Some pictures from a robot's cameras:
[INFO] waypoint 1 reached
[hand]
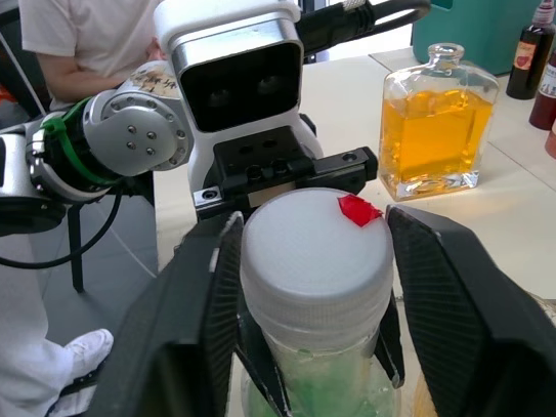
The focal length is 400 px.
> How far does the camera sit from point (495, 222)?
Approximately 367 mm
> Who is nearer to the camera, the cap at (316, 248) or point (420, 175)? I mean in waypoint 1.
The cap at (316, 248)
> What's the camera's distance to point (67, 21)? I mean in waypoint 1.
Approximately 862 mm
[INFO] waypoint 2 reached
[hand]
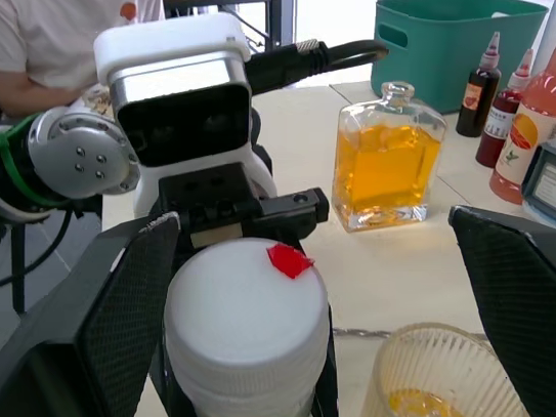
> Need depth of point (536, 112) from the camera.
Approximately 404 mm
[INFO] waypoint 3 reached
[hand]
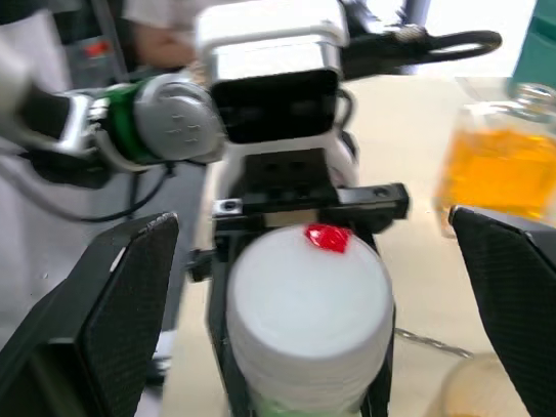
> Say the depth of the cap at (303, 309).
Approximately 82 mm
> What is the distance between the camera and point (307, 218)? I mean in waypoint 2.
Approximately 148 mm
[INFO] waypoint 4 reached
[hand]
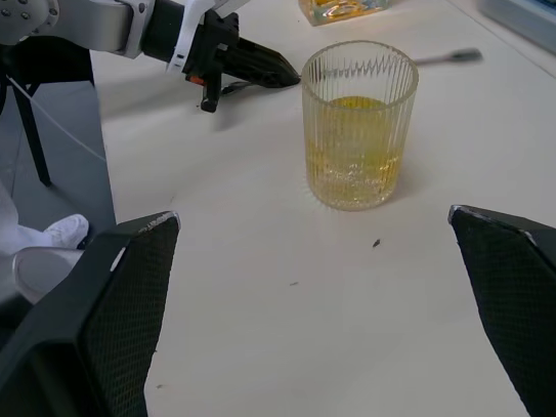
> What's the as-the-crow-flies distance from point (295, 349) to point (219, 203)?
Approximately 118 mm
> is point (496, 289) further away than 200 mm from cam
No
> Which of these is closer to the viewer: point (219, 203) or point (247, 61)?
Point (219, 203)
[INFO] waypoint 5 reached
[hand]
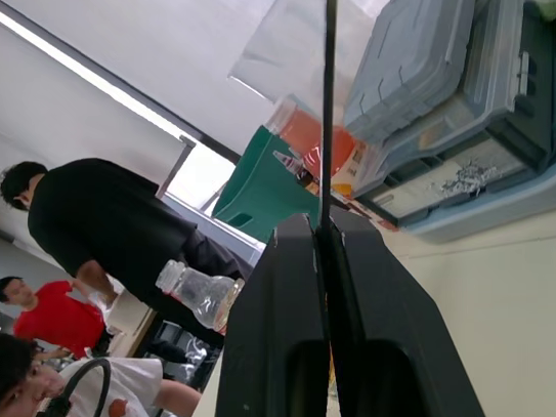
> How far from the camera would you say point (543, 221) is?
Approximately 297 mm
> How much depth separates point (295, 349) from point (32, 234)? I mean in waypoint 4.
Approximately 808 mm
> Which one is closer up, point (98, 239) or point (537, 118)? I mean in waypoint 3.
Point (98, 239)
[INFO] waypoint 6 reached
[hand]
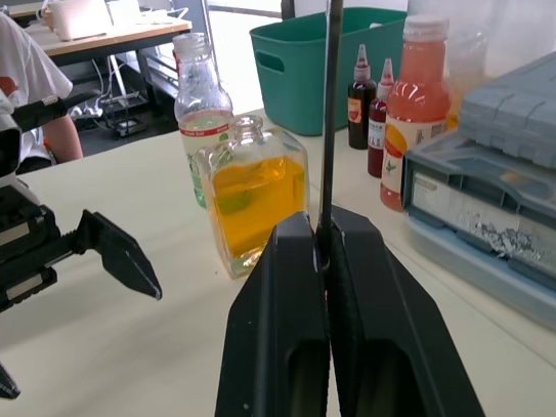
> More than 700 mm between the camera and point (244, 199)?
No
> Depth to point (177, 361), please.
Approximately 304 mm
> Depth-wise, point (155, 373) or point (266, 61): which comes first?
Point (155, 373)
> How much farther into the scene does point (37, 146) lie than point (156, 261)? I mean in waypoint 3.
Approximately 191 mm
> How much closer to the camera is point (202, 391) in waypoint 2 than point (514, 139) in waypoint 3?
225 mm
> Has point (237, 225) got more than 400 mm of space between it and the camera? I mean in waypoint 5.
Yes
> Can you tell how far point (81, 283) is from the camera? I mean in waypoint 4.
Approximately 65 mm
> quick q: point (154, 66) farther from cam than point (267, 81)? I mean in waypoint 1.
Yes
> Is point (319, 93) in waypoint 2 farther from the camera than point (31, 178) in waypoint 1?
Yes
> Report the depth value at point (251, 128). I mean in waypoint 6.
Approximately 338 mm
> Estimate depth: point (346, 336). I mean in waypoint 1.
Approximately 96 mm
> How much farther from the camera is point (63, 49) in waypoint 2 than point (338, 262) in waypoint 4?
613 mm
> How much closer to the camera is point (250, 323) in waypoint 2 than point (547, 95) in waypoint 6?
230 mm
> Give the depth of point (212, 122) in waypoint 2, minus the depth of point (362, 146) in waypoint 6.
-439 mm
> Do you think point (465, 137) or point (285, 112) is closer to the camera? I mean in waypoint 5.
Point (465, 137)
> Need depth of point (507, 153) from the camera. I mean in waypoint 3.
Approximately 318 mm
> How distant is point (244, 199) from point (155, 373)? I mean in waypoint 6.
Approximately 149 mm
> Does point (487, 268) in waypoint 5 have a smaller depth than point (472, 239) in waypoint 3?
No
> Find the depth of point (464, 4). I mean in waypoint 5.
Approximately 344 mm
